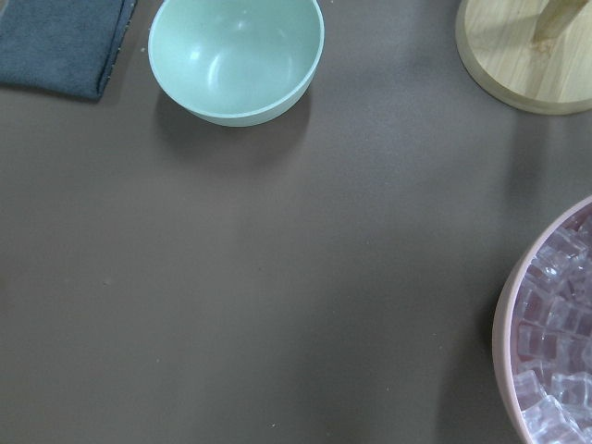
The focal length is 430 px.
Kindly provide the distance between the point at (277, 179) and the point at (289, 372).
(A) 24.9 cm
(B) 15.2 cm
=> B
Kindly provide the distance between the point at (159, 206) and the point at (72, 170).
(A) 13.1 cm
(B) 8.7 cm
=> B
Kindly provide the distance between the point at (286, 157) and the point at (75, 98).
(A) 20.1 cm
(B) 37.8 cm
=> A
What is the distance between the camera and the point at (277, 179)?
(A) 77.4 cm
(B) 35.3 cm
(C) 16.1 cm
=> B
Check whether the distance from the camera to the point at (75, 98) exceeds 90 cm.
(A) Yes
(B) No
=> B
